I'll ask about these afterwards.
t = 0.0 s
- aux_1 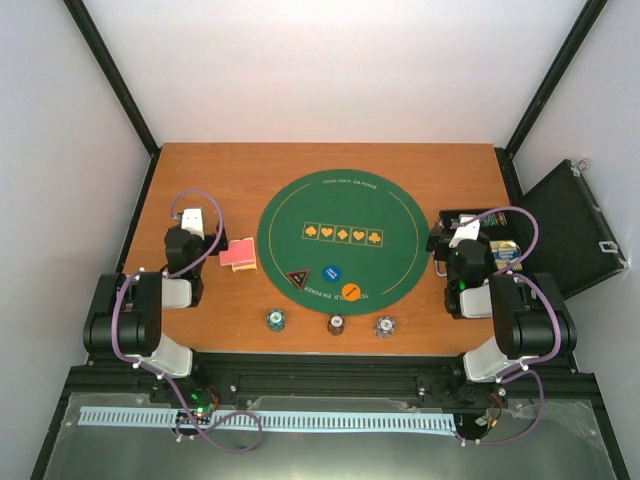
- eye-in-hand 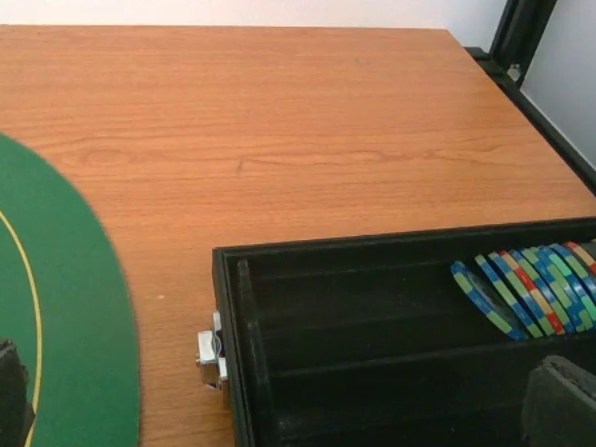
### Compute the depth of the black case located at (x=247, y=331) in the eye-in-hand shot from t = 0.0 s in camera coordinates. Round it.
17cm, roughly.

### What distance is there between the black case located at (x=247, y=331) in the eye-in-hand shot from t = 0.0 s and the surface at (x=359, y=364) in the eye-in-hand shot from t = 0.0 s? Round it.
Around 4cm.

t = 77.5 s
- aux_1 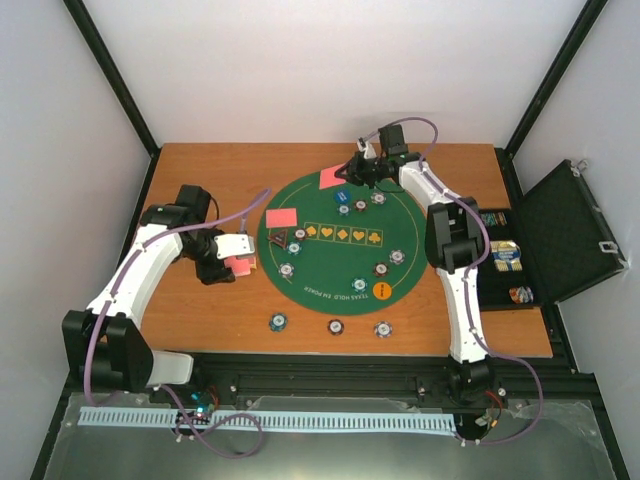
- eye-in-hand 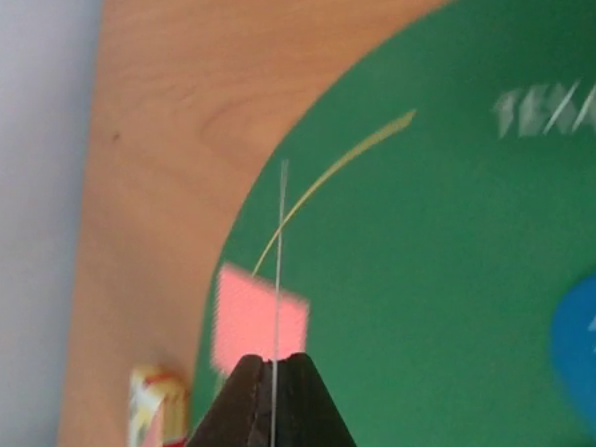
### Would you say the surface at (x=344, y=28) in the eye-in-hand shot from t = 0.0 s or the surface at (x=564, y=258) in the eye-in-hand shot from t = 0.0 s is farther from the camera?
The surface at (x=344, y=28) in the eye-in-hand shot from t = 0.0 s.

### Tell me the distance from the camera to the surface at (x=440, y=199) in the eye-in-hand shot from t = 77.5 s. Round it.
Approximately 19cm.

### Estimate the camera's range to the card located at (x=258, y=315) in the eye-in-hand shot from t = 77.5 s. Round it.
29cm.

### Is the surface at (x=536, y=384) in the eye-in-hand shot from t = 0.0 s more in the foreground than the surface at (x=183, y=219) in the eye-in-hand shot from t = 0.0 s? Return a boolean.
True

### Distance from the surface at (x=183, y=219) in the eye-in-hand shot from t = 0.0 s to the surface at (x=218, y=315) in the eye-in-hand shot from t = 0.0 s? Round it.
I'd say 9cm.

